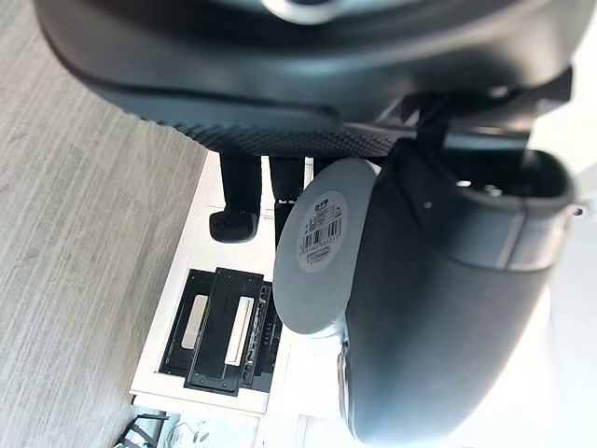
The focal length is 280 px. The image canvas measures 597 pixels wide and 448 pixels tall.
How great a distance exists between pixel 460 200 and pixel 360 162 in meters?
0.049

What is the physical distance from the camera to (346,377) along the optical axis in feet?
0.229

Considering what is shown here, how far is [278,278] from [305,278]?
23 mm

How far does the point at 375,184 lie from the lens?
6.8 centimetres

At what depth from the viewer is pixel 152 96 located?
0.049 metres

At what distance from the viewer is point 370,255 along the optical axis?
0.063m

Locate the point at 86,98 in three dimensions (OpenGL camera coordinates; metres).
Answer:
(-0.762, 0.465, -0.924)

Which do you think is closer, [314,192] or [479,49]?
[479,49]

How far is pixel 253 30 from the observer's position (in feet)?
0.127

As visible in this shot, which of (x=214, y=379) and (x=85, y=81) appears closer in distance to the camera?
(x=85, y=81)

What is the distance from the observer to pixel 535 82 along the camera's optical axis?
0.143 feet

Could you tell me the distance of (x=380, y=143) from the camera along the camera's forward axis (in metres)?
0.087

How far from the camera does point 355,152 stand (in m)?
0.097

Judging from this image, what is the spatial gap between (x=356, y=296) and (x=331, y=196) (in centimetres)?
4.0

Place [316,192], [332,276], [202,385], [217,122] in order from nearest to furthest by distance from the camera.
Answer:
[217,122], [332,276], [316,192], [202,385]

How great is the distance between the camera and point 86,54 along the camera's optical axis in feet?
0.142

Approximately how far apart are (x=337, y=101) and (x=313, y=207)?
0.187 ft

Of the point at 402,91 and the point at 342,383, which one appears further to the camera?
the point at 342,383

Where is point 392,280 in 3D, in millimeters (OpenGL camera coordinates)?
(16, -8, -55)

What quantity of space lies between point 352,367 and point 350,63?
6.3 centimetres

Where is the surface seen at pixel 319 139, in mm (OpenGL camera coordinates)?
(2, 31, -88)

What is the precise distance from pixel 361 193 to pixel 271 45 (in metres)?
0.050

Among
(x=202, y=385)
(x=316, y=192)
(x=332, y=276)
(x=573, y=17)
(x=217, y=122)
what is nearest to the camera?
(x=573, y=17)
